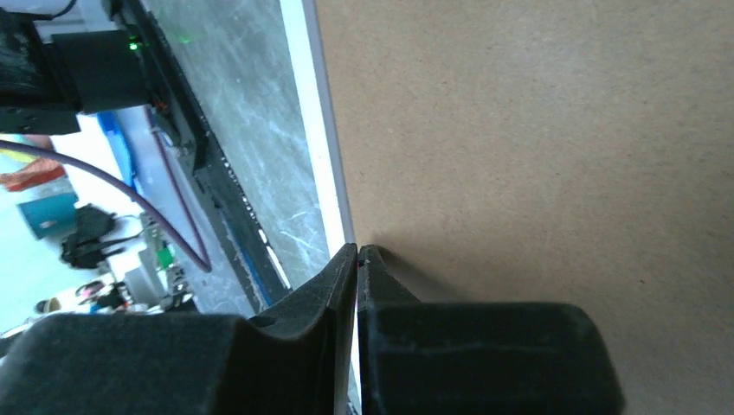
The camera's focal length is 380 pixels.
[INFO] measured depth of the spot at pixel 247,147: 25 cm
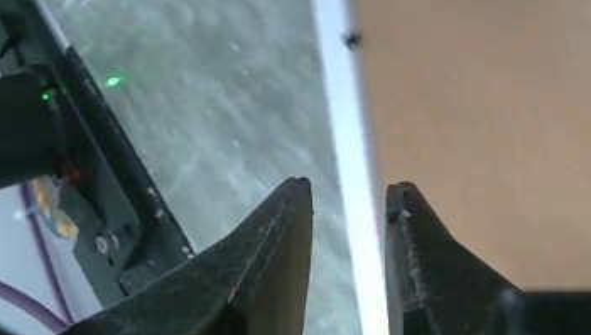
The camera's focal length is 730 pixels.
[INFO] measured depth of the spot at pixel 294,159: 31 cm
